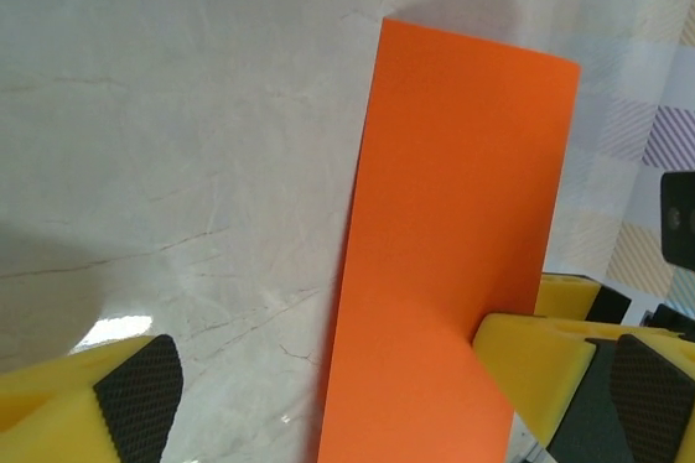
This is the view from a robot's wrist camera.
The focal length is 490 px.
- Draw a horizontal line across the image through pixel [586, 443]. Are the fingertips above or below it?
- Above
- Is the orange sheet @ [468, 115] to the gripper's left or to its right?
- Right
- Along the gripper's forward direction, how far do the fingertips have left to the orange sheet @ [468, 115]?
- 82 millimetres
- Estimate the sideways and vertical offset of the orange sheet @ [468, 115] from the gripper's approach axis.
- Right by 25 millimetres and up by 21 millimetres
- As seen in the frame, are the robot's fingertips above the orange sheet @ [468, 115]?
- No
